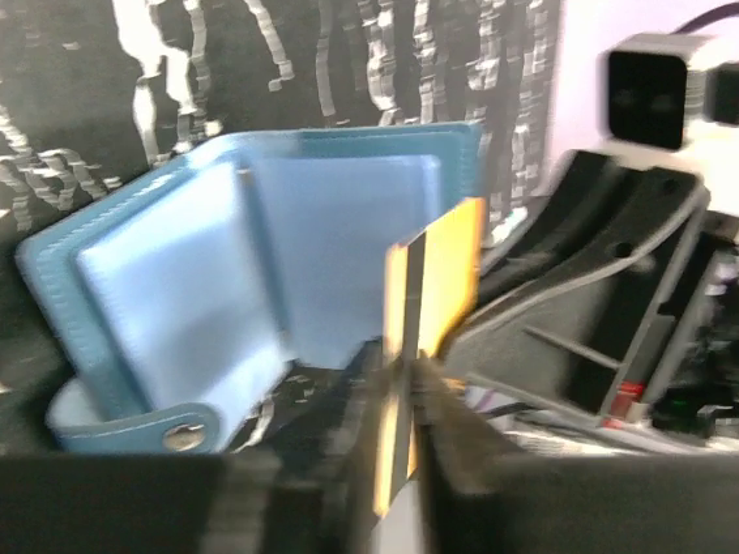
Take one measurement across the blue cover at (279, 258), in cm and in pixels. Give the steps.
Real size ≈ 13.0 cm
Edge pixels: (76, 369), (476, 151)
Size in pixels = √((476 − 76)² + (369 − 151)²) = 456 px
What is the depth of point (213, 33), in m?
0.17
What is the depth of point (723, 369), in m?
0.26
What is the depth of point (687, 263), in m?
0.22
